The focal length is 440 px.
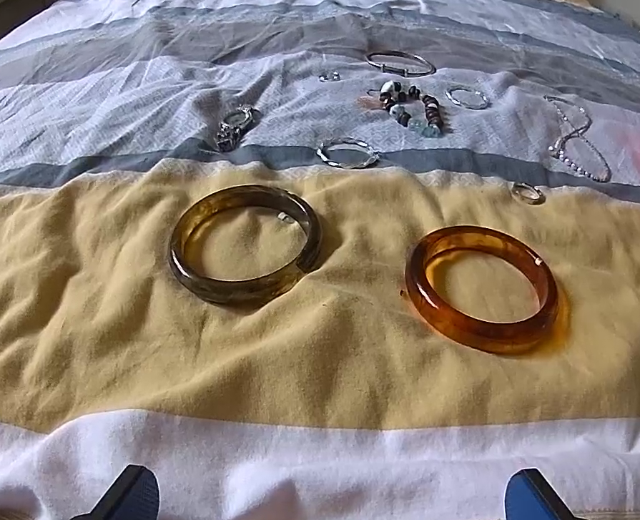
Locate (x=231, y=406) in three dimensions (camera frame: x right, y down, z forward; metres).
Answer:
(-0.034, 0.054, 0.155)

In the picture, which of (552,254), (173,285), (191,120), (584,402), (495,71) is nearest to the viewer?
(584,402)

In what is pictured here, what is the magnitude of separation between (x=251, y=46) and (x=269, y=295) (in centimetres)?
36.3

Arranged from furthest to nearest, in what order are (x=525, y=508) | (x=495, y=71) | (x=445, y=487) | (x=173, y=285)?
1. (x=495, y=71)
2. (x=173, y=285)
3. (x=445, y=487)
4. (x=525, y=508)

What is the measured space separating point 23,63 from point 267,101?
0.433 meters

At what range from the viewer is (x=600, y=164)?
1.040 ft

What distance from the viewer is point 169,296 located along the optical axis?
0.647 ft

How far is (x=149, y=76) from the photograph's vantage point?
38.5cm

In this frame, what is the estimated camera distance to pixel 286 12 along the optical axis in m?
0.556

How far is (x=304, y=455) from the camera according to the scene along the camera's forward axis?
0.147m

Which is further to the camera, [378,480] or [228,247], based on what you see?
[228,247]

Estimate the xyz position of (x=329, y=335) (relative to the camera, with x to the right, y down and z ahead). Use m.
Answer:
(0.004, 0.030, 0.174)

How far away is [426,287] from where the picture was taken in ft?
0.637

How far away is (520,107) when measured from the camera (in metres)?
0.366

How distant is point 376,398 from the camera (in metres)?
0.161

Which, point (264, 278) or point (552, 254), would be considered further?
point (552, 254)

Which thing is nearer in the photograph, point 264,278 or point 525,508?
point 525,508

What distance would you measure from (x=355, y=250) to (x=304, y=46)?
1.052ft

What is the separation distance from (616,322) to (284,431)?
171 millimetres

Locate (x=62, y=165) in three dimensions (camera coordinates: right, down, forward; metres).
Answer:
(-0.186, -0.078, 0.280)

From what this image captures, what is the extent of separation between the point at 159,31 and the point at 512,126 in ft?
1.403

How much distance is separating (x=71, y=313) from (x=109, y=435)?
82mm

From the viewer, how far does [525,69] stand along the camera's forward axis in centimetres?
45.9
